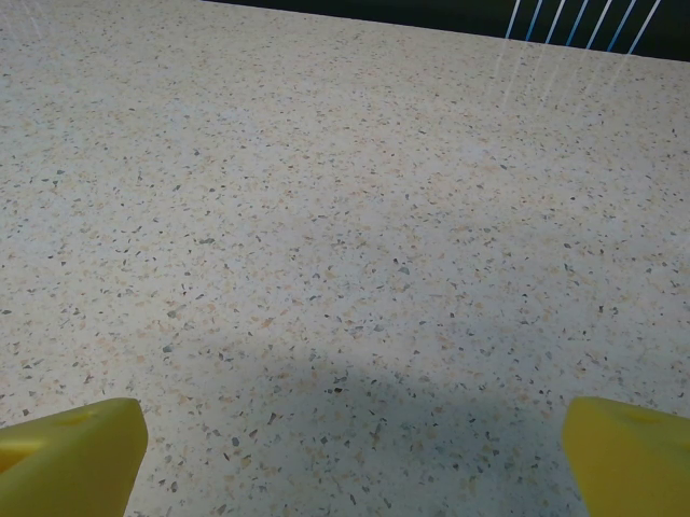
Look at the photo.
Which one's nearer, the surface at x=371, y=73 or the surface at x=235, y=472?
Answer:
the surface at x=235, y=472
Which sits in front relative to the camera, the surface at x=70, y=56 or the surface at x=441, y=346?
Answer:
the surface at x=441, y=346
Camera distance of the surface at x=257, y=96?
Answer:
30.2 centimetres
